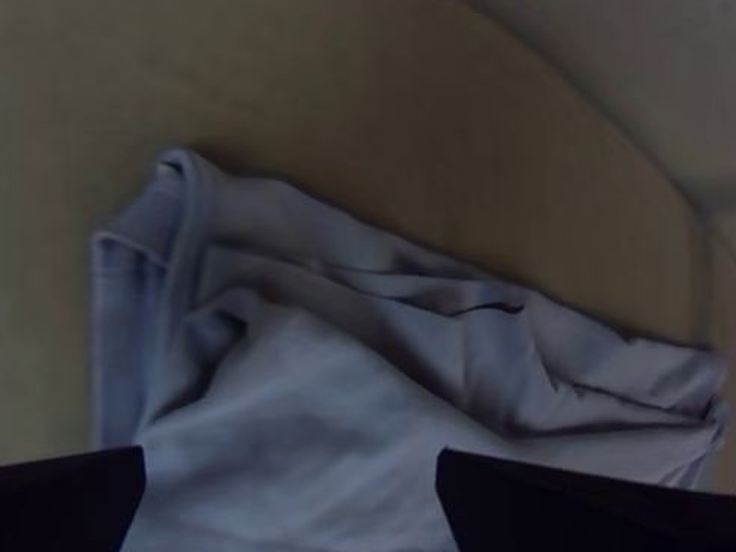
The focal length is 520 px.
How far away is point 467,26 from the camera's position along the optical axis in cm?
30.1

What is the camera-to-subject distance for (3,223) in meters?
0.140

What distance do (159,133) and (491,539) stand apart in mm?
171

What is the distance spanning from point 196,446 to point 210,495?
0.062 ft

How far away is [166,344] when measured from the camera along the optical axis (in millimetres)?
154

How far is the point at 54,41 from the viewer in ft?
0.512

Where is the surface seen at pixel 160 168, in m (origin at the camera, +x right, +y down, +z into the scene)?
(-0.067, -0.037, 0.159)

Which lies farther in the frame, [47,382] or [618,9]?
[618,9]

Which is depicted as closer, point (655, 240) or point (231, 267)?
point (231, 267)

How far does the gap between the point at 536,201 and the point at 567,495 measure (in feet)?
0.879

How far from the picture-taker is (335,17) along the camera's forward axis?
237mm

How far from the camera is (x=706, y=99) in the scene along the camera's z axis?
365 millimetres

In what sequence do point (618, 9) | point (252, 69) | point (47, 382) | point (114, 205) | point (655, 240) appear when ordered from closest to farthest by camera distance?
point (47, 382) → point (114, 205) → point (252, 69) → point (618, 9) → point (655, 240)

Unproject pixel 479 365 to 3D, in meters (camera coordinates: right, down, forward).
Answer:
(0.052, 0.040, 0.233)

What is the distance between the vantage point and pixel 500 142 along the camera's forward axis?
0.973 ft

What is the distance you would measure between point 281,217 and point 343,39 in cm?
11.3

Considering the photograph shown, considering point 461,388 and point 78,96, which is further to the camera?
point 461,388

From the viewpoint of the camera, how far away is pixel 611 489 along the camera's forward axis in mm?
64

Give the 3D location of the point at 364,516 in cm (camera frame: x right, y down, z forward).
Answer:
(0.1, 9.3, 18.6)

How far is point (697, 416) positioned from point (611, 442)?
0.819 feet

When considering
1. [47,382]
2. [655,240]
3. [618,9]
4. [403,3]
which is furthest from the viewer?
[655,240]

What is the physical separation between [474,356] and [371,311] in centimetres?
6.1

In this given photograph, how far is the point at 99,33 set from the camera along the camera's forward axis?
0.547 ft
